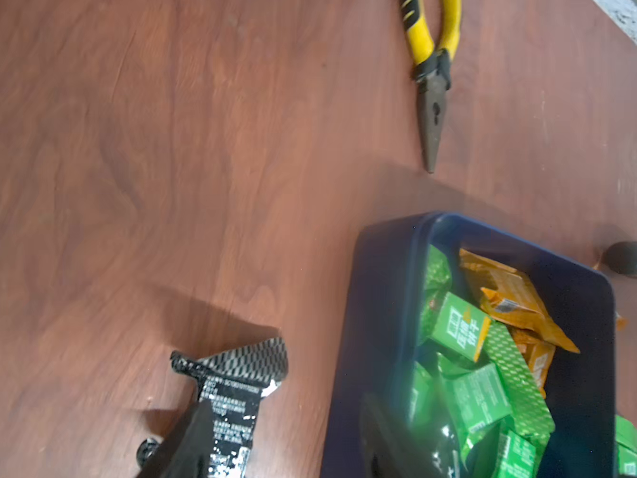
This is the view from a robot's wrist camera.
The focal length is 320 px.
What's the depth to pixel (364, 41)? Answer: About 23.9 centimetres.
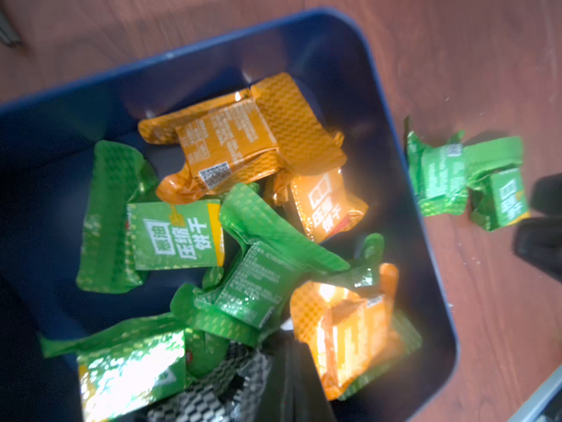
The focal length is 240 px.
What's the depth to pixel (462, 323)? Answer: About 21.0 centimetres.
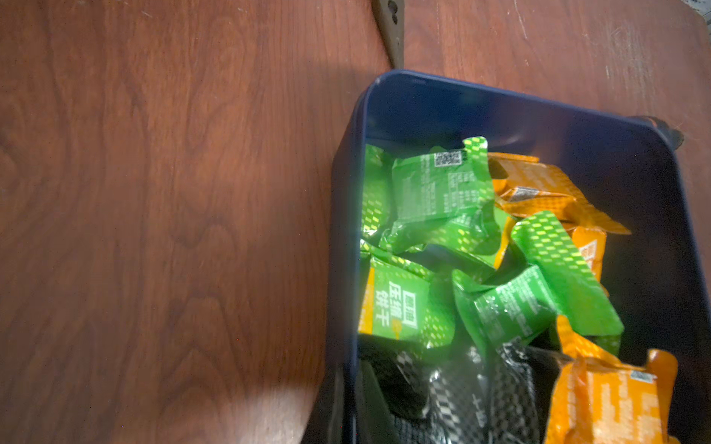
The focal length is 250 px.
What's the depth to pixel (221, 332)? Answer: About 12.0 centimetres.
